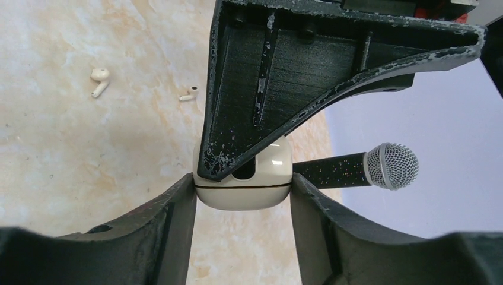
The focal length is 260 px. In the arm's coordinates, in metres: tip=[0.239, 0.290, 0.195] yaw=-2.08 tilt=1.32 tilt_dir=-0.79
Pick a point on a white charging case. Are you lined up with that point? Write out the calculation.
White charging case: at (257, 192)
Where the gripper would land if lowered straight down: (244, 179)
Gap right in the image ≈ -0.007 m, ignoring height (the point only appears right of the landing spot because of the viewpoint)
Gap up in the image ≈ -0.010 m
Image right, in the arm's axes = (cos(yaw), sin(yaw)) = (cos(-2.08), sin(-2.08)) = (-0.487, -0.873)
Image up, in the arm's axes = (-sin(yaw), cos(yaw)) = (0.873, -0.487)
Move = gap right × image right + gap up × image up = -0.007 × (-0.487, -0.873) + (-0.010) × (0.873, -0.487) = (-0.005, 0.011) m
Target = tip + move = (0.239, 0.290) + (-0.005, 0.011) = (0.234, 0.301) m
Length of the move = √((-0.005)² + 0.011²) = 0.012 m
Lined up (within 0.02 m)? 0.012 < 0.02, so yes
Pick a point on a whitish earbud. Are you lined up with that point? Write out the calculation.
Whitish earbud: at (100, 74)
Where the gripper would land if lowered straight down: (244, 179)
Gap right in the image ≈ -0.043 m
Gap up in the image ≈ 0.126 m
Image right, in the arm's axes = (cos(yaw), sin(yaw)) = (cos(-2.08), sin(-2.08)) = (-0.487, -0.873)
Image up, in the arm's axes = (-sin(yaw), cos(yaw)) = (0.873, -0.487)
Move = gap right × image right + gap up × image up = -0.043 × (-0.487, -0.873) + 0.126 × (0.873, -0.487) = (0.131, -0.024) m
Target = tip + move = (0.239, 0.290) + (0.131, -0.024) = (0.370, 0.266) m
Length of the move = √(0.131² + (-0.024)²) = 0.133 m
Lined up (within 0.02 m)? 0.133 ≥ 0.02, so no
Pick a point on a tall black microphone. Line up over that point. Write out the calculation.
Tall black microphone: at (385, 167)
Where the gripper would land if lowered straight down: (244, 179)
Gap right in the image ≈ 0.174 m
Gap up in the image ≈ 0.032 m
Image right, in the arm's axes = (cos(yaw), sin(yaw)) = (cos(-2.08), sin(-2.08)) = (-0.487, -0.873)
Image up, in the arm's axes = (-sin(yaw), cos(yaw)) = (0.873, -0.487)
Move = gap right × image right + gap up × image up = 0.174 × (-0.487, -0.873) + 0.032 × (0.873, -0.487) = (-0.057, -0.167) m
Target = tip + move = (0.239, 0.290) + (-0.057, -0.167) = (0.182, 0.123) m
Length of the move = √((-0.057)² + (-0.167)²) = 0.176 m
Lined up before the move (within 0.02 m)? 0.176 ≥ 0.02, so no
